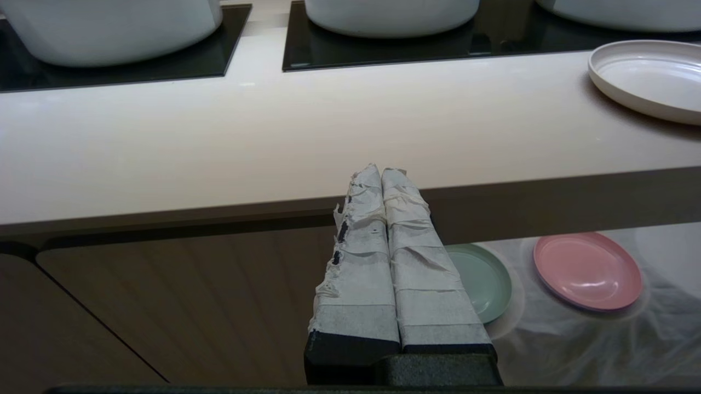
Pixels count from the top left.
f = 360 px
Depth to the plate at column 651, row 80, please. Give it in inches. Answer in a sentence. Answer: The plate at column 651, row 80 appears at a camera distance of 18.0in.
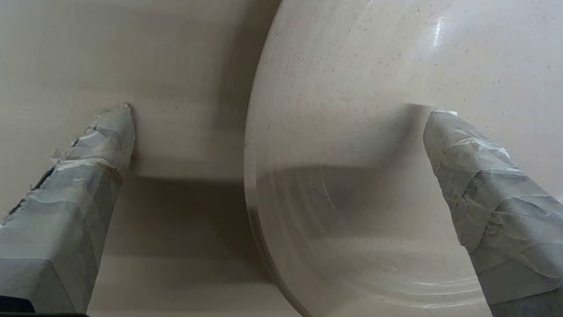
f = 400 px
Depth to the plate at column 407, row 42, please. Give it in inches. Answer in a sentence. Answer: The plate at column 407, row 42 appears at a camera distance of 5.2in.
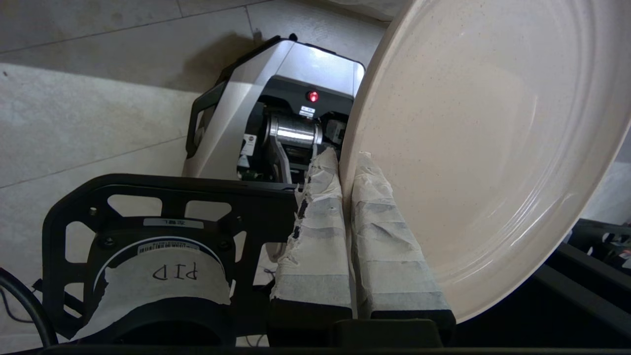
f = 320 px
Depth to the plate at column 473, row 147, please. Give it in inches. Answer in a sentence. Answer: The plate at column 473, row 147 appears at a camera distance of 7.1in.
